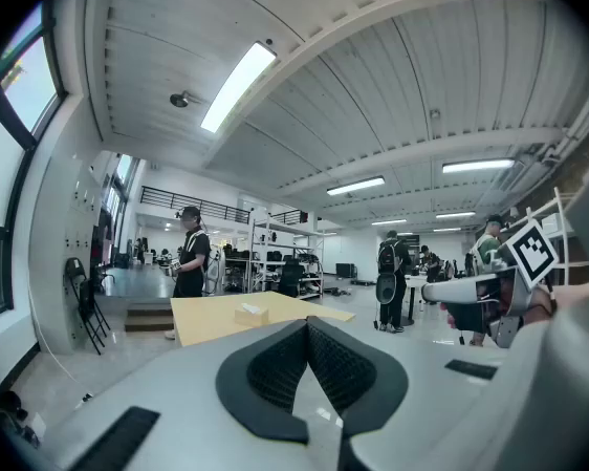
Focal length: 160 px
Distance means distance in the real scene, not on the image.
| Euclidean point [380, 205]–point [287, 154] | 129.4 inches |
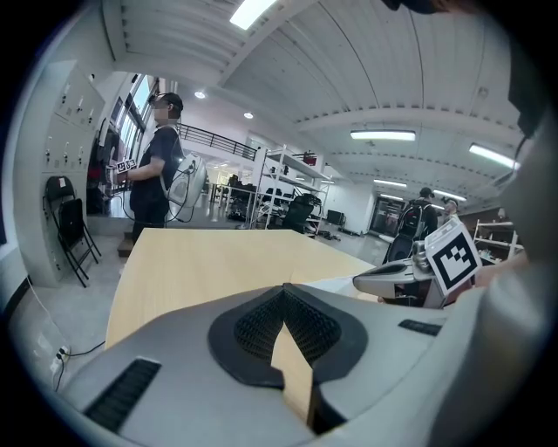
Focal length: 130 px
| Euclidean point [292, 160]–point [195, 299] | 105.7 inches |
